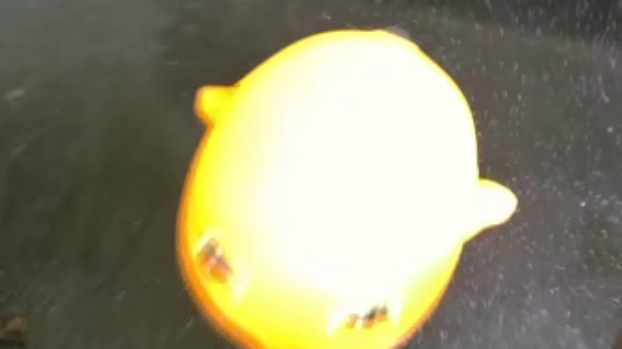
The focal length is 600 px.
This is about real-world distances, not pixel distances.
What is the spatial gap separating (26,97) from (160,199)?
8.0 centimetres

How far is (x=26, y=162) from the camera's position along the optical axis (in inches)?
9.98

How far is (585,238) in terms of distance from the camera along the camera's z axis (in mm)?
243

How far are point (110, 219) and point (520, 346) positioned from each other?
0.554 feet

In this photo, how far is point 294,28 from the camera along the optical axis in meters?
0.273

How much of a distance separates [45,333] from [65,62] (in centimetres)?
12.0

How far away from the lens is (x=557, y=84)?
0.863 ft

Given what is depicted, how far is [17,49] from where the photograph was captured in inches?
10.65

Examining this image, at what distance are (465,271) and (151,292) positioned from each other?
0.124 meters

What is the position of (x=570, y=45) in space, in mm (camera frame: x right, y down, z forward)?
(114, -57, 269)

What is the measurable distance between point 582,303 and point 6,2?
0.284 meters

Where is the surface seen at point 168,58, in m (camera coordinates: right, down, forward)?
(-0.065, -0.052, 0.269)

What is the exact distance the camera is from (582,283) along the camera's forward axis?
23.7 cm

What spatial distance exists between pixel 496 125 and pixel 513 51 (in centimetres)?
3.7

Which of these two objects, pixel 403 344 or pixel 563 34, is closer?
pixel 403 344

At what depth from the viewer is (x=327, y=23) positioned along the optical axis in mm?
274

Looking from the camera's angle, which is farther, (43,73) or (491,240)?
(43,73)

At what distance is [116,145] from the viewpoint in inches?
10.06

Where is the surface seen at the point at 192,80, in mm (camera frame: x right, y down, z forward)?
(-53, -41, 265)

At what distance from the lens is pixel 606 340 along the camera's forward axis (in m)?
0.231

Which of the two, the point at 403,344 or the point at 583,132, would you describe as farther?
the point at 583,132
